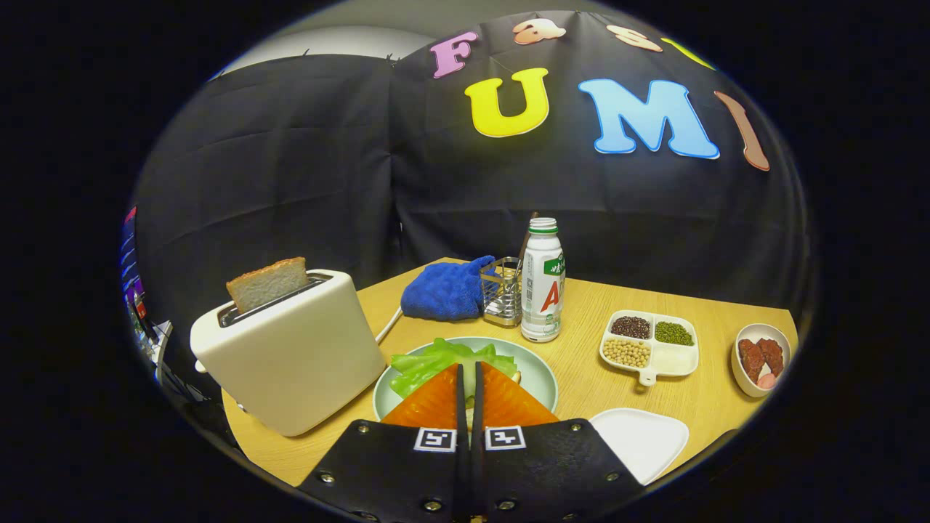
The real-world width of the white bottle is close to 0.059 m.
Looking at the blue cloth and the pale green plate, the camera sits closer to the pale green plate.
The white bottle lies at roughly 0.299 m from the camera.
